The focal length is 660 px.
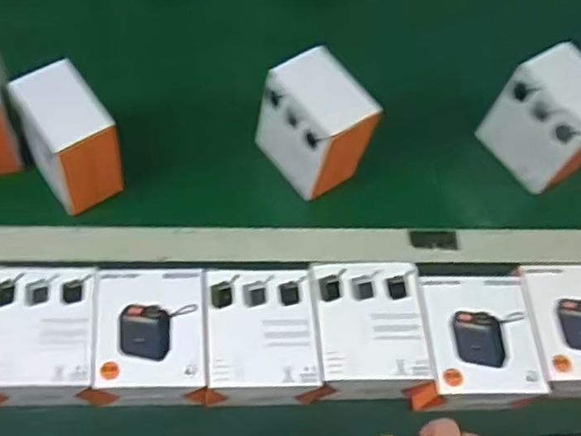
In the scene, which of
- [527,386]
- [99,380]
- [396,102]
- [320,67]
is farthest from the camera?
[396,102]

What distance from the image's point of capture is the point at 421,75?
2.991 feet

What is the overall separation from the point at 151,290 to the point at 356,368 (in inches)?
7.55

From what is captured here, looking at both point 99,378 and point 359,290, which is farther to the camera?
point 359,290

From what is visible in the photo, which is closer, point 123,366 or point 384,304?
point 123,366

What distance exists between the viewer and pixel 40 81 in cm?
61.4

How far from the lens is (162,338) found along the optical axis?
1.830 feet

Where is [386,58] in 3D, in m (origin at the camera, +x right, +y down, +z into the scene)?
(0.122, -0.207, 0.936)

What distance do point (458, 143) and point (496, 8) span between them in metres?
0.170

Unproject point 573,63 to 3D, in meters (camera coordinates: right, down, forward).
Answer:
(0.269, -0.145, 0.713)

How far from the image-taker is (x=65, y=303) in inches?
21.96

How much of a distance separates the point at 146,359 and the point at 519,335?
1.085 feet

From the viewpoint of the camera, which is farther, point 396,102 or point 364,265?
point 396,102

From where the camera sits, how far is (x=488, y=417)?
0.674 metres

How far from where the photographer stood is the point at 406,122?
0.923m

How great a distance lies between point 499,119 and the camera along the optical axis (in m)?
0.759

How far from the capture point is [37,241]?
24.88 inches

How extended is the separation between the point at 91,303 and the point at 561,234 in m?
0.496

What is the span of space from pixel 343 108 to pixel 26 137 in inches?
12.54

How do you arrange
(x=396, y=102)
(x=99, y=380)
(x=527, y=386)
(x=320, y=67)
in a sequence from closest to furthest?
(x=99, y=380), (x=527, y=386), (x=320, y=67), (x=396, y=102)

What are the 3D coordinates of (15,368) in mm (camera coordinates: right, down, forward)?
(-234, 127, 523)

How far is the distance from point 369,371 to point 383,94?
1.571 feet

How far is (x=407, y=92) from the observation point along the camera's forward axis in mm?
919
